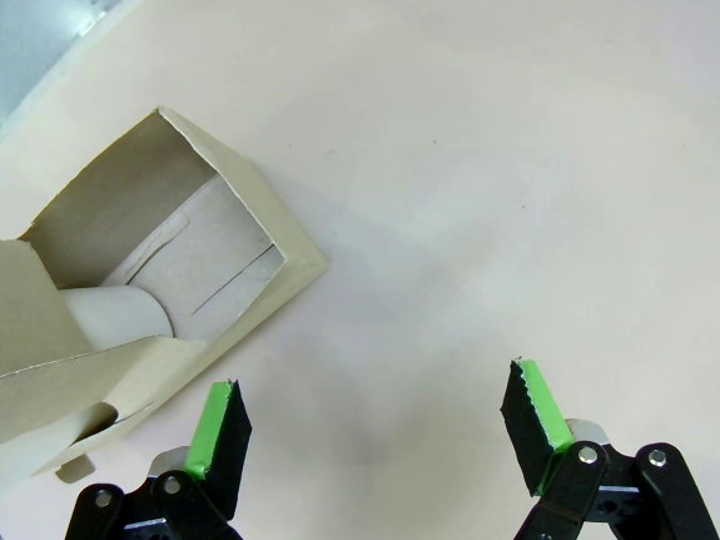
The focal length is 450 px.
**How far back from the lens is the point at x=456, y=529? I need it in metres. Number only.**
0.225

**How much farther than the point at x=482, y=474 is the point at x=40, y=16 from the camera? I need it in metres. Number only.**
1.152

**What's the distance to the point at x=14, y=259 from the camera position? I need it in metres. Number only.**
0.151

**Along the viewing direction, how far away is the point at x=168, y=21? I need it in metres. Number only.**
0.265

**Say how far the point at x=456, y=529 is from the point at x=14, y=259. I need it in metres. Number only.**
0.261

